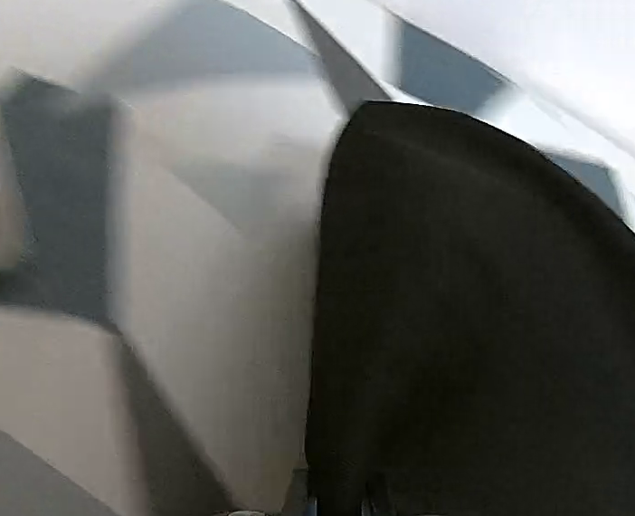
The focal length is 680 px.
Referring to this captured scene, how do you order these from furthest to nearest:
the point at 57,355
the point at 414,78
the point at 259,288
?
the point at 414,78 > the point at 259,288 > the point at 57,355

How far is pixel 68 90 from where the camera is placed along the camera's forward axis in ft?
0.951

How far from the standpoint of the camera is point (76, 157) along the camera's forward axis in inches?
10.48

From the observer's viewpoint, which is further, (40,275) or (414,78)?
(414,78)

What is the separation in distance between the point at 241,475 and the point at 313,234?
119 millimetres

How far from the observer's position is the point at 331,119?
1.161 ft

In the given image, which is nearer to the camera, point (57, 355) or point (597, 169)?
point (57, 355)

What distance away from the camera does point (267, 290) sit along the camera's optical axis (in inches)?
10.27

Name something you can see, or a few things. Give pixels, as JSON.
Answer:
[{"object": "black garment", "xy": [479, 309]}]

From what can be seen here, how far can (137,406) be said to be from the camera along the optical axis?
208mm

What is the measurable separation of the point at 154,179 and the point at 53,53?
0.096 meters

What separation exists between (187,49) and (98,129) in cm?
8.8

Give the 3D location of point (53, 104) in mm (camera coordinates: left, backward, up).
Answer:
(118, -280, 70)

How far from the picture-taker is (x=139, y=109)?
299 millimetres

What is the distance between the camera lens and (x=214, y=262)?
0.850ft

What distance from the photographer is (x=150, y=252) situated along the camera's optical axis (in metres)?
0.251

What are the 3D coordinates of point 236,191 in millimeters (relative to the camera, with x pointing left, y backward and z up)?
(35, -289, 29)

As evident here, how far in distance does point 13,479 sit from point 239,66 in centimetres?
24.7
